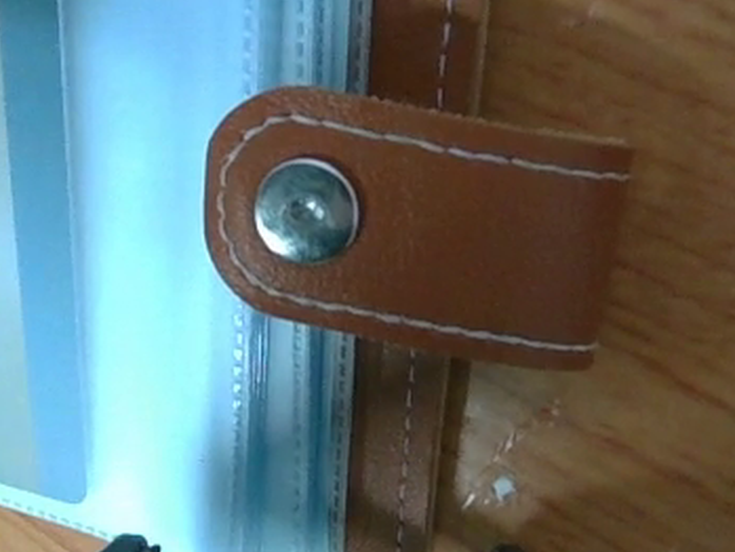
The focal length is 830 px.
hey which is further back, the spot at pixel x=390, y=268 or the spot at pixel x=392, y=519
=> the spot at pixel x=392, y=519
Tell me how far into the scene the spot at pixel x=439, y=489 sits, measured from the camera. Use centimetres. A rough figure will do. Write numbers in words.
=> ten centimetres
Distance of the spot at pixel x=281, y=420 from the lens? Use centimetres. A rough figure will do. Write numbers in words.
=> nine centimetres
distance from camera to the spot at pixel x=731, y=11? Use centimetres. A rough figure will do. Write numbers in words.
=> eight centimetres
